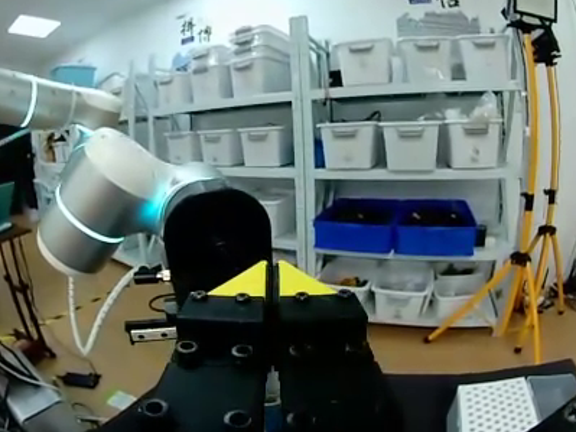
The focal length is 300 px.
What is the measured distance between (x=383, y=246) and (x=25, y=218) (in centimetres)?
520.1

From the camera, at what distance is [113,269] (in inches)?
98.28

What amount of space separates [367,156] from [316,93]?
1.372ft

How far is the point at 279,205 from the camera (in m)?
1.788

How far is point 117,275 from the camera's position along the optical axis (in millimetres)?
2399

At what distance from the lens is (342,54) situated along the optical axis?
1.348 metres

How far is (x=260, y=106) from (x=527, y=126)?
174.1 centimetres

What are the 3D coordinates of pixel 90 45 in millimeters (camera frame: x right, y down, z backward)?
(-2642, -2117, -2927)

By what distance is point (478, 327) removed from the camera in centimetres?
149.6

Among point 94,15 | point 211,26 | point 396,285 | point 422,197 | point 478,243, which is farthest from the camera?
point 94,15

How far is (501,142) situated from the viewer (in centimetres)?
149.2

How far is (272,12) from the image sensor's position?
1953mm

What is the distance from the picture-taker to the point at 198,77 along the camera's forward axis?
1748 millimetres

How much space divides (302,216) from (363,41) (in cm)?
97.7

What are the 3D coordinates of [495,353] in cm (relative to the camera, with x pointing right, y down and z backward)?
(110.5, 80.9, -124.6)

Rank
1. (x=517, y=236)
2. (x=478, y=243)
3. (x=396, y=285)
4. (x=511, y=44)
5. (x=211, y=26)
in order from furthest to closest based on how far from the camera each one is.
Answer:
1. (x=211, y=26)
2. (x=396, y=285)
3. (x=478, y=243)
4. (x=517, y=236)
5. (x=511, y=44)

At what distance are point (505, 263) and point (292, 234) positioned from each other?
1.237 meters

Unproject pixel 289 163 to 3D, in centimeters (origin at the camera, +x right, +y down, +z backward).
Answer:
(0.9, -31.1, -180.6)

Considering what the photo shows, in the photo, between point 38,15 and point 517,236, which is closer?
point 517,236

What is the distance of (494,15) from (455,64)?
0.756 m

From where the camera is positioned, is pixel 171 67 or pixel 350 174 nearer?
pixel 350 174

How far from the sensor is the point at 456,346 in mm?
1398

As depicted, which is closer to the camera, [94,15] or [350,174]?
[350,174]
